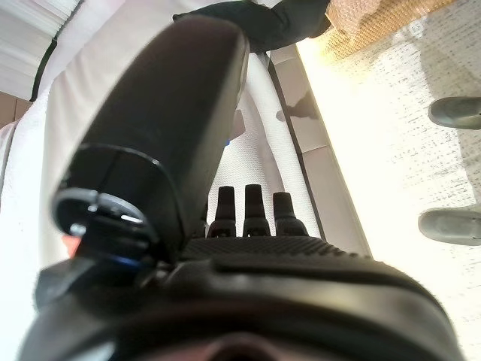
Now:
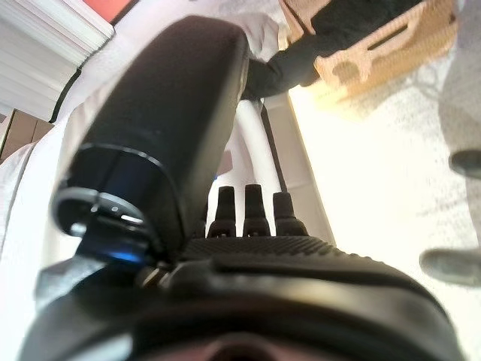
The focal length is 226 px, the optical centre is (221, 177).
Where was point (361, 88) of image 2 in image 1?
[373, 38]
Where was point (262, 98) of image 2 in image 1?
[268, 52]
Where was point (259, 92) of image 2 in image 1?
[265, 44]
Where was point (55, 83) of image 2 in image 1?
[30, 57]
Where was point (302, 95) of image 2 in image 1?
[311, 48]
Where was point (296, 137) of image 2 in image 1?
[308, 95]
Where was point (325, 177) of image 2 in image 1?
[335, 139]
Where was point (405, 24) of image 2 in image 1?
out of view
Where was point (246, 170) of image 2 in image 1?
[258, 134]
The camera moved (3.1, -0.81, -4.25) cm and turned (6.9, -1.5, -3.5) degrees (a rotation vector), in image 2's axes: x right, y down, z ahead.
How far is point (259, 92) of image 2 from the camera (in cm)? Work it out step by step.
In image 1: (265, 44)
Lens distortion: small
Without the rotation = (265, 44) rotated by (-6.9, 1.5, 3.5) degrees = (275, 81)
Shift in x = 275 - 259 = 16 px
Pixels from centre = 275 - 221 = 54 px
Depth = (focal length * move right - pixels from centre * move ahead) / shift = (226 * 3.1 - 54 * (-4.25)) / 16 = (700.6 - (-229.5)) / 16 = 930.1 / 16 = 58.1 cm
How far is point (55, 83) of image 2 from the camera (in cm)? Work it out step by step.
In image 1: (30, 57)
Lens distortion: small
Without the rotation = (30, 57) rotated by (-6.9, 1.5, 3.5) degrees = (56, 82)
Shift in x = 56 - 55 = 1 px, too small to triangulate
Depth: about 257.8 cm
